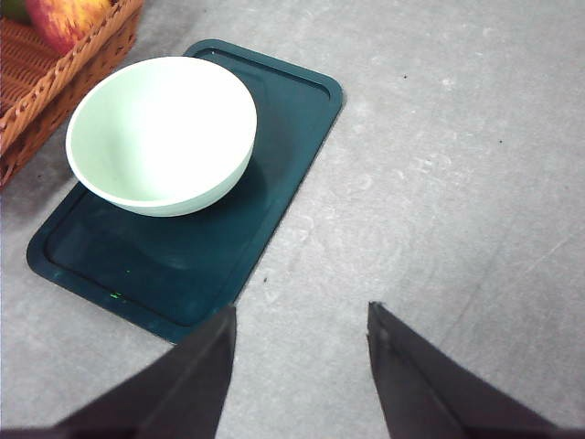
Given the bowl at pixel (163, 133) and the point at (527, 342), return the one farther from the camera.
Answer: Between the bowl at pixel (163, 133) and the point at (527, 342), the one lying at greater depth is the bowl at pixel (163, 133).
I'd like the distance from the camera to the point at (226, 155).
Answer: Looking through the camera, the point at (226, 155) is about 336 millimetres away.
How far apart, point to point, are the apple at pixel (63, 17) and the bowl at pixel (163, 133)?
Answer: A straight line from the apple at pixel (63, 17) to the bowl at pixel (163, 133) would be 128 millimetres long.
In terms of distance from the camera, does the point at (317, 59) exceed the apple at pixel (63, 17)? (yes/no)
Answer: yes
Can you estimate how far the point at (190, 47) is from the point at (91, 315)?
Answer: A string stretched from the point at (91, 315) to the point at (190, 47) would measure 271 millimetres.
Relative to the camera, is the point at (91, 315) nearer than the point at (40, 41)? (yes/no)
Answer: yes
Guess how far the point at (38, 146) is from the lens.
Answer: The point at (38, 146) has a depth from the camera of 361 millimetres.
